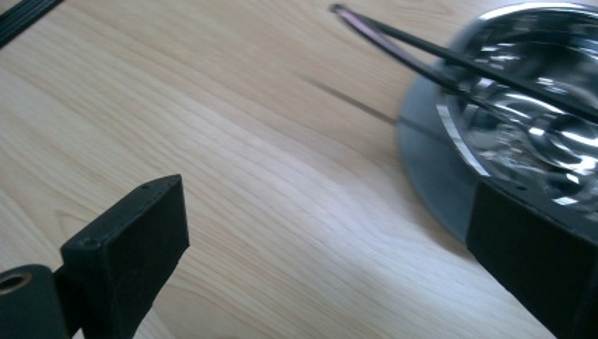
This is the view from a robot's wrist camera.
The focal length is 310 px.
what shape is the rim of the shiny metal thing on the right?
Its rim is round, though the frame cuts part of it off.
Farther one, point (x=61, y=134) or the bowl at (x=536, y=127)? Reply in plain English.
Point (x=61, y=134) lies farther out.
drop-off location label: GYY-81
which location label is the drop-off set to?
GYY-81
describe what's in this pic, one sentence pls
A gripper's two black fingers are over a light wood-grain surface, with a shiny metal bowl holding long thin sticks or handles at the upper right.
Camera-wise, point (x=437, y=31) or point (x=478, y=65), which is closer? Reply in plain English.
Point (x=478, y=65) is closer.
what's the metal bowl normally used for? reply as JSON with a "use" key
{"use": "holding or mixing food"}
